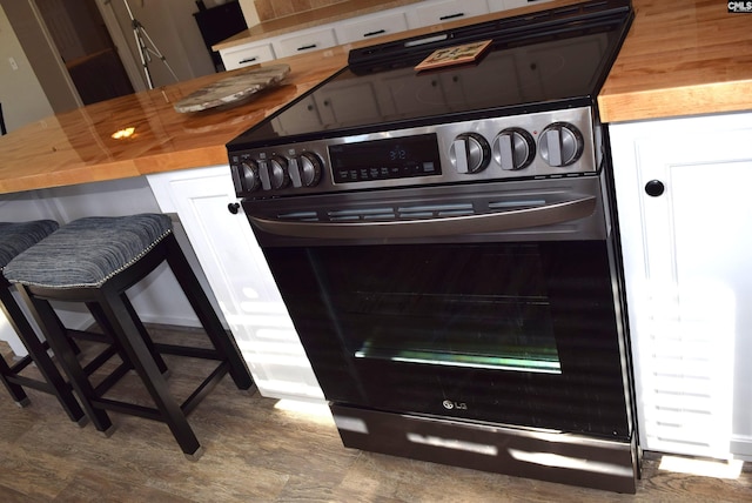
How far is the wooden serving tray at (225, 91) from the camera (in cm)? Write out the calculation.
Opposite edges: (174, 108), (290, 69)
Physical size ≈ 36.2 cm
Size in pixels = √((290 - 174)² + (108 - 69)²) = 122 px
Focal length ≈ 610 px
Distance = focal length × physical size / size in pixels = 610 × 36.2 / 122 = 181.0 cm
